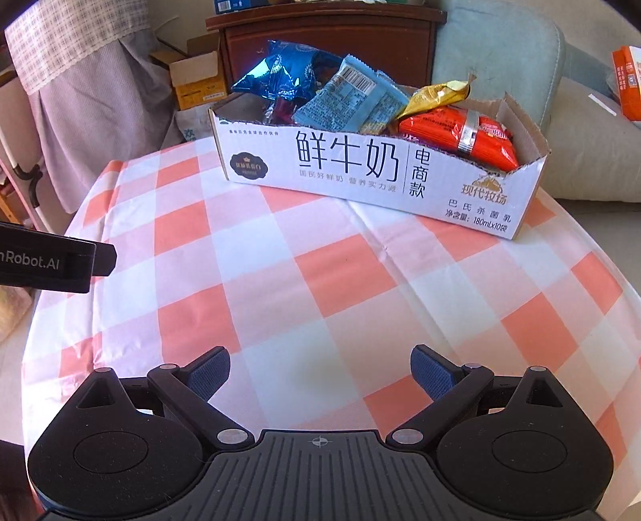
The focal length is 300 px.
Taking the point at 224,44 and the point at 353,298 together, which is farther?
the point at 224,44

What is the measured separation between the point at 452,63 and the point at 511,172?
0.489 m

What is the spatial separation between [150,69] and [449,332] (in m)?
0.754

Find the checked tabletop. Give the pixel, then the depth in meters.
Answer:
(320, 289), 0.200 meters

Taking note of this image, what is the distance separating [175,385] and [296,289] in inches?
5.12

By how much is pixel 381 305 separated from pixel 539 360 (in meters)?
0.120

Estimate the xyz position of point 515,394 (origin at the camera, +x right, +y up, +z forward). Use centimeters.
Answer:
(5.3, -3.2, 6.5)

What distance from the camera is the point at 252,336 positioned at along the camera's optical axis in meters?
0.181

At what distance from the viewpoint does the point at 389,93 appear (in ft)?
0.719

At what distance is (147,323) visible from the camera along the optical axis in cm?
18.9

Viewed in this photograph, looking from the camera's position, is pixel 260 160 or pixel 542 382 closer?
pixel 542 382

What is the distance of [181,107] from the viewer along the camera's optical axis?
0.605 m

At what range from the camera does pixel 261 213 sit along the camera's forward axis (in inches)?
9.83

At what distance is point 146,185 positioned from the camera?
301mm

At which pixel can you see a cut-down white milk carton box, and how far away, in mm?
(360, 168), 223 mm

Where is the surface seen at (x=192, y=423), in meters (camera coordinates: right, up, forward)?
(-0.030, -0.034, 0.060)

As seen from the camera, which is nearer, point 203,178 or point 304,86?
point 304,86

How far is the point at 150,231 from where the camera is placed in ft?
0.813

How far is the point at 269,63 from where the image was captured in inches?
8.64
